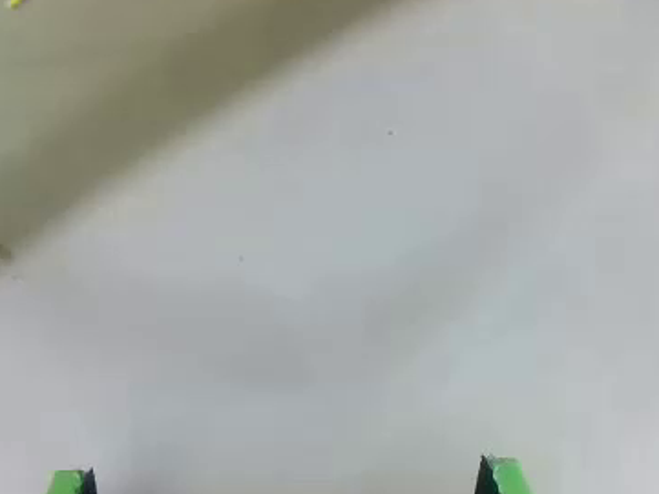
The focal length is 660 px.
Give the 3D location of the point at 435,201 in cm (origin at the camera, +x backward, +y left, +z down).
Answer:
(-24.1, -3.9, -1.7)

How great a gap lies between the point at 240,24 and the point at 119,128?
0.06m

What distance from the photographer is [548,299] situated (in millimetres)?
234

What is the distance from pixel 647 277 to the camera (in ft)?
0.77

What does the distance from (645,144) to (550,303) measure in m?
0.08

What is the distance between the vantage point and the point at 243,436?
0.23 m

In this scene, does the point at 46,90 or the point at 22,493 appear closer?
the point at 22,493

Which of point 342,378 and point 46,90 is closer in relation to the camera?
point 342,378

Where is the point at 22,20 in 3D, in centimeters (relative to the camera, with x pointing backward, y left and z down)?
(-26.2, 13.4, -10.4)

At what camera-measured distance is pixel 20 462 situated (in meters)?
0.23

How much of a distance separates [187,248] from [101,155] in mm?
53

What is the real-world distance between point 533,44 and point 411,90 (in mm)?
55

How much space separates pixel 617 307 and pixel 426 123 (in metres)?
0.10

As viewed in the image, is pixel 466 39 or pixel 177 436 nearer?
pixel 177 436

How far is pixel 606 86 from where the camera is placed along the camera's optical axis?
0.25 m

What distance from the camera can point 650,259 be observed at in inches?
9.24

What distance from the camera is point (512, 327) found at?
9.16 inches

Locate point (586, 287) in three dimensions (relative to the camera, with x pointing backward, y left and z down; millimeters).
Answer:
(-234, -96, 13)

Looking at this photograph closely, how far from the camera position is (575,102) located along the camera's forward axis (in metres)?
0.24

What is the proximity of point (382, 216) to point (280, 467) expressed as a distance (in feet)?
0.32

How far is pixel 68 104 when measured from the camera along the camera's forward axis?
25.3cm
